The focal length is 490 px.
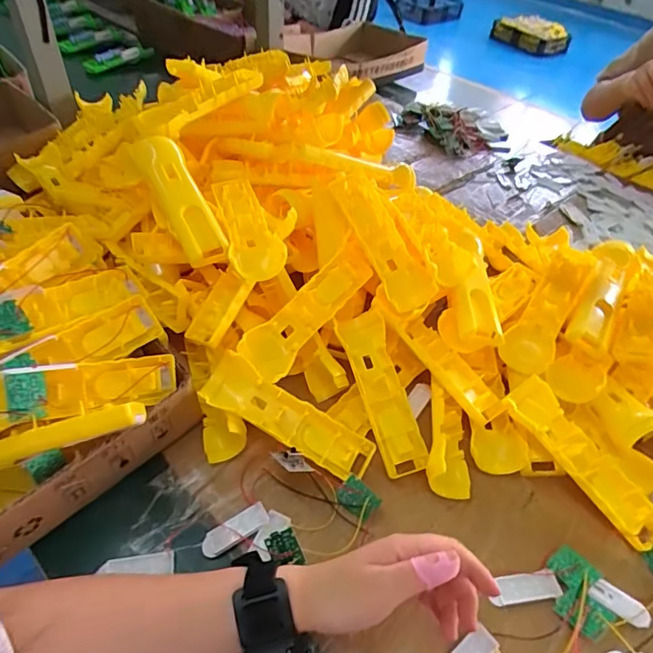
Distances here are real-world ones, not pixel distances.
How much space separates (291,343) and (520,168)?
660 millimetres

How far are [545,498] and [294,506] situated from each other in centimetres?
23.1

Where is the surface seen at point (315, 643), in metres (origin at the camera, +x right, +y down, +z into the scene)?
(-0.008, 0.236, 0.368)

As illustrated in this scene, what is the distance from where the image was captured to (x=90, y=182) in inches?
24.43

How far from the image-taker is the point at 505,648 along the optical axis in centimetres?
36.7

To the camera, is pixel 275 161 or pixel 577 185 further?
pixel 577 185

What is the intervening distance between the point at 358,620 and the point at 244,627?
74 millimetres

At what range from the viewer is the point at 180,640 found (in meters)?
0.331

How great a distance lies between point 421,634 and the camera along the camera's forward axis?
37.0 centimetres

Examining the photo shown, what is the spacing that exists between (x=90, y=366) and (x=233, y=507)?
16.9cm

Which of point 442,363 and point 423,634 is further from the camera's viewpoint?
point 442,363

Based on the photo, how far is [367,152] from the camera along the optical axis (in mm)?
670

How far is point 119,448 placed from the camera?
1.316ft

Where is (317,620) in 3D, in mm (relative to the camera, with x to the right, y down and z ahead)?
(-6, 184, 309)

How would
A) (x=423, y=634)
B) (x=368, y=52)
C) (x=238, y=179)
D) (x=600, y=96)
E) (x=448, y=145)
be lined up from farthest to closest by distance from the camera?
(x=368, y=52), (x=600, y=96), (x=448, y=145), (x=238, y=179), (x=423, y=634)

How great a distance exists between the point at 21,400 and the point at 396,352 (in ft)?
1.153

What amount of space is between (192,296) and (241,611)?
30.2 cm

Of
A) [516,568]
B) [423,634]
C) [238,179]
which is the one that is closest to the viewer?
[423,634]

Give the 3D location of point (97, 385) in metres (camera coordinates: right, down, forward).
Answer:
(-0.187, 0.049, 0.405)

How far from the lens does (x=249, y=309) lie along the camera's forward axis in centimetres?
50.4

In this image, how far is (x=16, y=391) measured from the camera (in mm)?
366

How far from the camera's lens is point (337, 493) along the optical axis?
43.6 cm

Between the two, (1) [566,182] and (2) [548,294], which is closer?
(2) [548,294]
